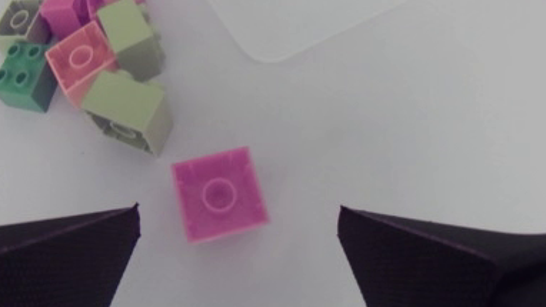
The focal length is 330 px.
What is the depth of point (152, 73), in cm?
16.2
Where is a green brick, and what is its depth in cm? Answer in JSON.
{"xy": [25, 79], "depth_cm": 13.8}
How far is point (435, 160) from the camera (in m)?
0.157
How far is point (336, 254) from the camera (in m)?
0.136
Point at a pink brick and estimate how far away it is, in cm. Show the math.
Location: (219, 193)
Opposite edges: (180, 204), (258, 185)
Apparent size = sqrt((258 - 180)^2 + (204 - 185)^2) = 80 px
True size ≈ 3.1 cm
Distance = focal length * true size / apparent size = 330 * 3.1 / 80 = 12.8 cm
